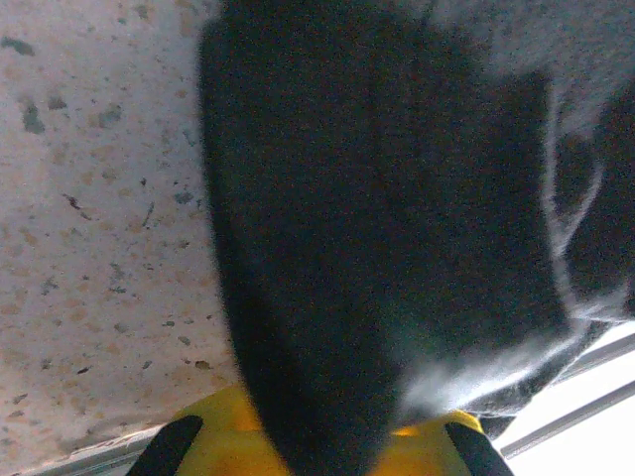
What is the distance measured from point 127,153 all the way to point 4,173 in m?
0.019

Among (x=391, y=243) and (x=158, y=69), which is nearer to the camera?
(x=158, y=69)

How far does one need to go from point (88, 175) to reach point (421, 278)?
0.075 m

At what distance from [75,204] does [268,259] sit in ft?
0.120

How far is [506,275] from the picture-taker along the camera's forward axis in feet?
0.365

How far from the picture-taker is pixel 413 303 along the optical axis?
0.314 feet

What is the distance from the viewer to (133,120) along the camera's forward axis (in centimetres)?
6.8

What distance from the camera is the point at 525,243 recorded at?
0.113 m

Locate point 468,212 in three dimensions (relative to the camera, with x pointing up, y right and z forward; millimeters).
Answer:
(7, 40, 103)

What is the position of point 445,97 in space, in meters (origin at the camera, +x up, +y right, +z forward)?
(0.034, 0.031, 0.094)

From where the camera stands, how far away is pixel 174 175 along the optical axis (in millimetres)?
73

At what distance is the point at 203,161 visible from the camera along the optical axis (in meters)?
0.075

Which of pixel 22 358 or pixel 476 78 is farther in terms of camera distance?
pixel 476 78

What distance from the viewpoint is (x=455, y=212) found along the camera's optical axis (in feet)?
0.331

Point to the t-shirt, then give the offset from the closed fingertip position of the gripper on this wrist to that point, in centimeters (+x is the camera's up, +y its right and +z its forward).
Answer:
(376,218), offset (3.9, 1.2, -0.3)

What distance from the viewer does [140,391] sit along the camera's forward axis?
0.083 metres

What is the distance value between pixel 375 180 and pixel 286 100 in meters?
0.027
